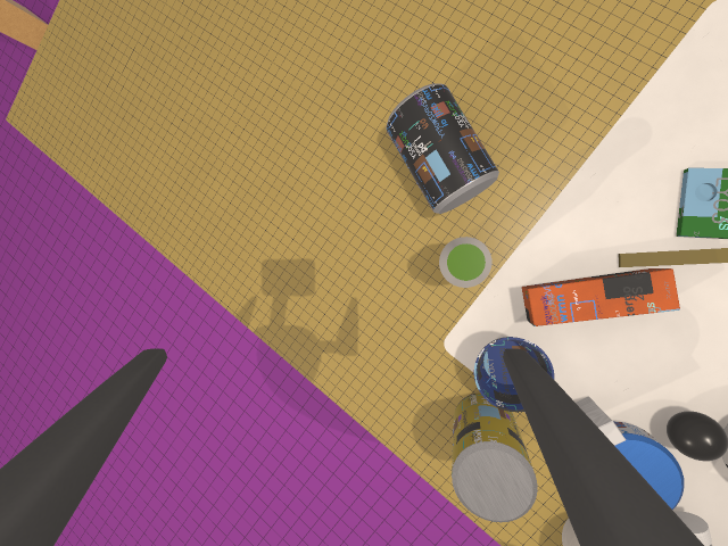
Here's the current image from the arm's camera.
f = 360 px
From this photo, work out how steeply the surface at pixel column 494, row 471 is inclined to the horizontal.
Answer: approx. 0°
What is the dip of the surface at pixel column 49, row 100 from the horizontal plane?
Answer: approx. 0°
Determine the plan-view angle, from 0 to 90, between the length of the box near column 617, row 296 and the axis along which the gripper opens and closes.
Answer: approx. 9°
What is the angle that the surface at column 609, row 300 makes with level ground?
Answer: approx. 0°
